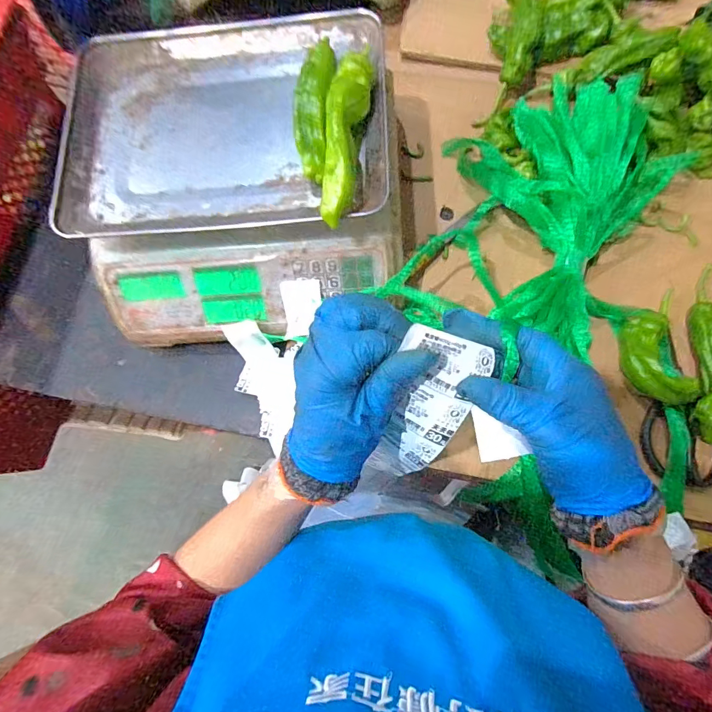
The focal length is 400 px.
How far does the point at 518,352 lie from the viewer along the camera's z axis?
260 millimetres

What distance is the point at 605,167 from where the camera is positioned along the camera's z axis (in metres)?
0.409

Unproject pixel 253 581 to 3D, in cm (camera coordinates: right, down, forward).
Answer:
(-6.6, 14.9, 26.5)

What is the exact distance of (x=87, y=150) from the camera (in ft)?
1.478

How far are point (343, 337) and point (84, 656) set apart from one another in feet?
0.729

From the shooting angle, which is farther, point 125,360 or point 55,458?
point 55,458

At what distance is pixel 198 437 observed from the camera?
4.375 ft

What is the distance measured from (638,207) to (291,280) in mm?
380

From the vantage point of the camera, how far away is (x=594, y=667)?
0.207 m

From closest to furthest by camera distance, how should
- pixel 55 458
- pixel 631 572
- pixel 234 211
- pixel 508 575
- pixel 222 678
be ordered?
1. pixel 222 678
2. pixel 631 572
3. pixel 508 575
4. pixel 234 211
5. pixel 55 458

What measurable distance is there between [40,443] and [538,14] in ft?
3.064

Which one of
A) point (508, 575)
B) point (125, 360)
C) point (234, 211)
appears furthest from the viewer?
point (125, 360)

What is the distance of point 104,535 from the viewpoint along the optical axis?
1392 millimetres

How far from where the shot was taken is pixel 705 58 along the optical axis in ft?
1.402

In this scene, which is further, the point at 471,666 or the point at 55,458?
the point at 55,458

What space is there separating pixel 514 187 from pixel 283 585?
0.443 metres

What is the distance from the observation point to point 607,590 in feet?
0.814

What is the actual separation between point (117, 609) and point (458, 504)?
0.371 metres

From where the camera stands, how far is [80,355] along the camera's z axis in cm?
52.4

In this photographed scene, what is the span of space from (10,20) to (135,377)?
1.501ft

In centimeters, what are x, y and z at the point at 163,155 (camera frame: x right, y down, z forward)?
(-19.8, -20.8, 44.5)

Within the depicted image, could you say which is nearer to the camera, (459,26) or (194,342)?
(194,342)

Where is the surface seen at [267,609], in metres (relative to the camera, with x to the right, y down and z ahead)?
(-0.050, 0.146, 0.231)
